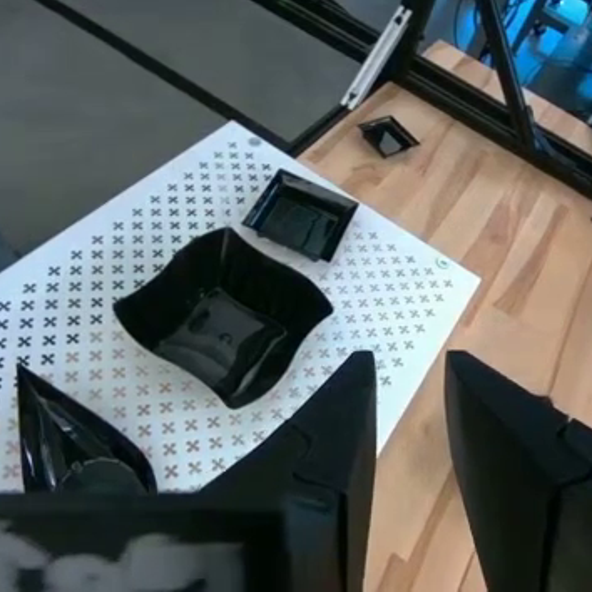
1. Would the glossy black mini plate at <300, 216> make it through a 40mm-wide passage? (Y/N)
N
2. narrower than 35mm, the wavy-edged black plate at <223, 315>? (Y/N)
N
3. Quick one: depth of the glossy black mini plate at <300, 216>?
roughly 375mm
